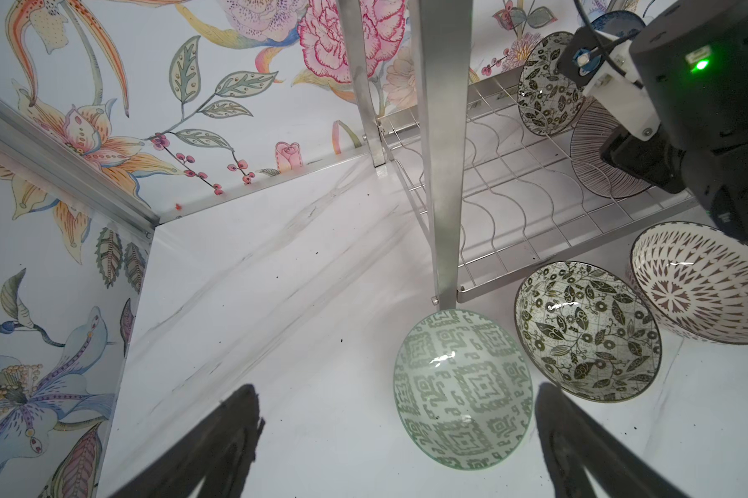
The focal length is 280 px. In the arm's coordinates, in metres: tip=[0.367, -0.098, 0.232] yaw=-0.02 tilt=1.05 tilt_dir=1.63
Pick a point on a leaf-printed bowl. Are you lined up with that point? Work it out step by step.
Leaf-printed bowl: at (590, 336)
Going straight down, the gripper lands at: (427, 425)
Offset right in the picture: about 0.171 m
Offset up in the picture: about 0.069 m
Picture right, in the arm's axes = (cos(yaw), sin(yaw)) = (cos(-0.02), sin(-0.02)) = (1.000, -0.020)
Picture up, in the arm's axes = (-sin(yaw), cos(yaw)) = (0.020, 1.000)
Move = offset right * picture right + offset up * picture up = 0.171 * (1.000, -0.020) + 0.069 * (0.020, 1.000) = (0.172, 0.066) m
Goal = tip + move = (0.367, -0.098) + (0.172, 0.066) = (0.539, -0.032) m
Length of the move = sqrt(0.172^2 + 0.066^2) = 0.184 m
Lined up (within 0.02 m)? 0.184 >= 0.02, so no
